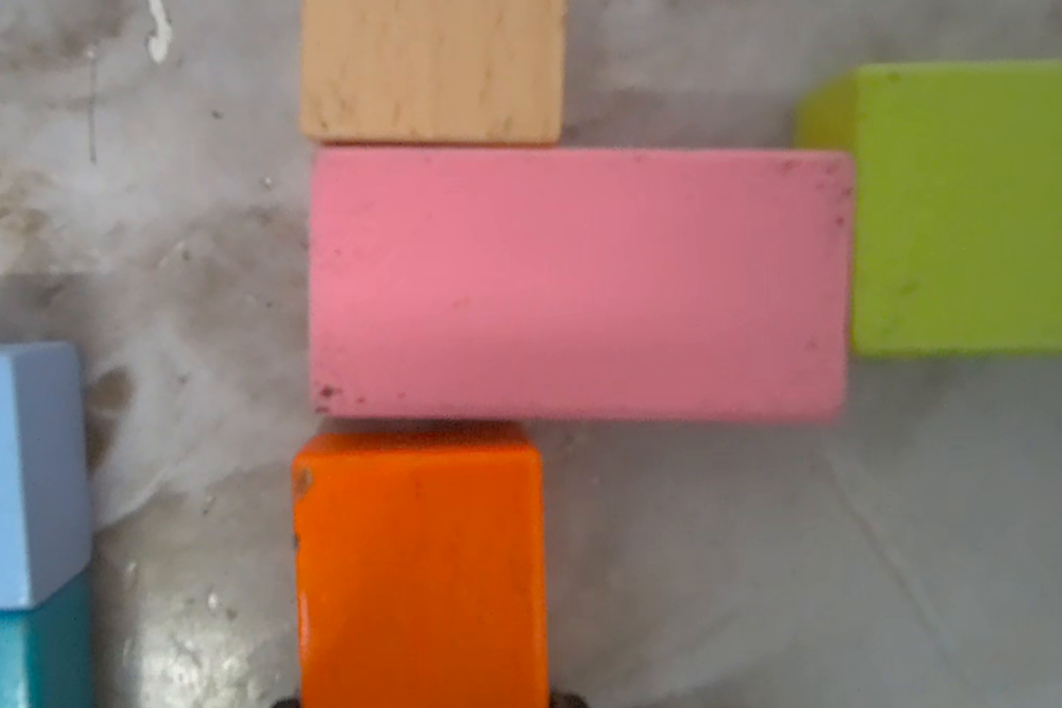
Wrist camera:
1. How much length does the short pink block have (metres)? No need to be exact.
Roughly 0.06 m.
2. Can you tell how far the short pink block is from the camera (metres)? No need to be exact.
0.08 m from the camera.
